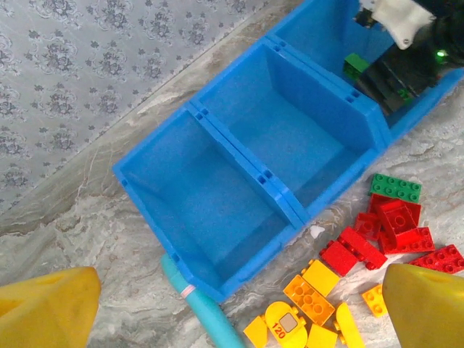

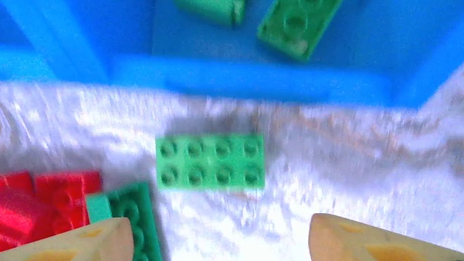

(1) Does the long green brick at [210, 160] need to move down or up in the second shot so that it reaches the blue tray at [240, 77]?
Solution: up
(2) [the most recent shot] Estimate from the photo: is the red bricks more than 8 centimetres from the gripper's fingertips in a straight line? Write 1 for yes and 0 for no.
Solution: 1
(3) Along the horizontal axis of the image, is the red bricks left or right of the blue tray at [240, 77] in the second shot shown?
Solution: left
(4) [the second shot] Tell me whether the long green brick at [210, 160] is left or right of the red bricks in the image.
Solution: right
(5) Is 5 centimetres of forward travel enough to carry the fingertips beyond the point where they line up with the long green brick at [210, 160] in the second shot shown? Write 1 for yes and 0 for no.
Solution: 0
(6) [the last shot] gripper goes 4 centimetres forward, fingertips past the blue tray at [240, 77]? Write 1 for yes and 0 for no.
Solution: 0
